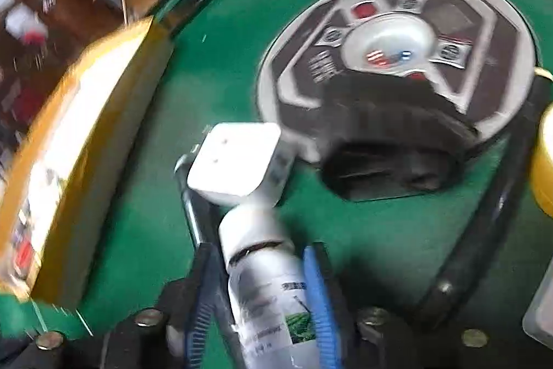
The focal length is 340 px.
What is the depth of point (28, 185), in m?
0.343
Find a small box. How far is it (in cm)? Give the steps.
Location: (243, 162)
Endpoints: (192, 164), (291, 164)
Size in the image = 291 − 192 = 99 px
Physical size ≈ 5.2 cm
Depth = focal length × physical size ÷ size in the image = 340 × 5.2 ÷ 99 = 17.9 cm
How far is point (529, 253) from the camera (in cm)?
9.9
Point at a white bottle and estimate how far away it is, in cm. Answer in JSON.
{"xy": [267, 283], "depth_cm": 10.7}
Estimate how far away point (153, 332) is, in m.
0.071
